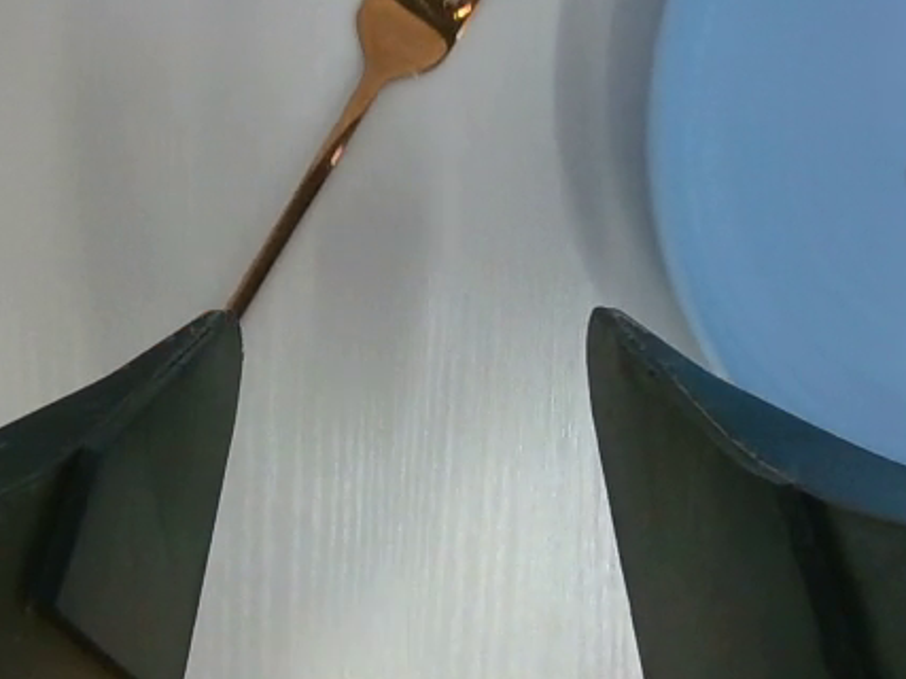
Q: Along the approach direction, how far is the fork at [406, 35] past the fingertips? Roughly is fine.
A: 8 cm
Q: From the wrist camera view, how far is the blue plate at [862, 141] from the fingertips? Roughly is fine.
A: 13 cm
